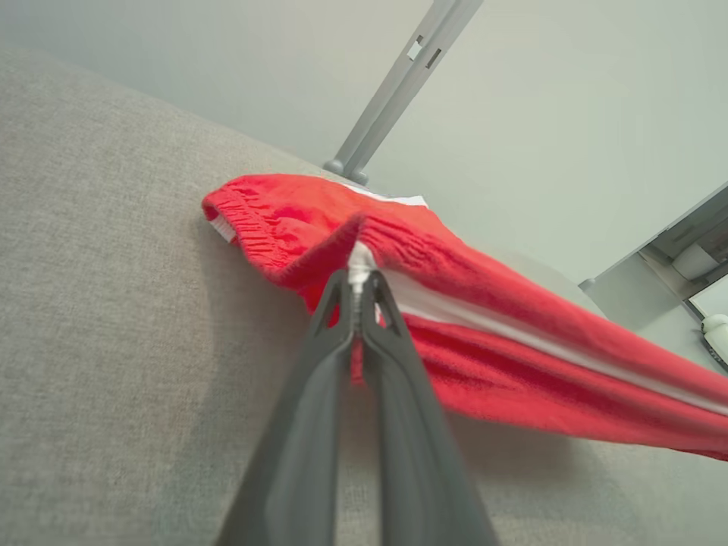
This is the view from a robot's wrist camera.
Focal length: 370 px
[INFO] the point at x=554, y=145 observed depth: 78 cm
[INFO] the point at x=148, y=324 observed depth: 16 cm
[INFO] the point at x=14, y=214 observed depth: 15 cm
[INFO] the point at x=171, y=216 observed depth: 21 cm
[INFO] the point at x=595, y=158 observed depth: 83 cm
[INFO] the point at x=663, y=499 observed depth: 34 cm
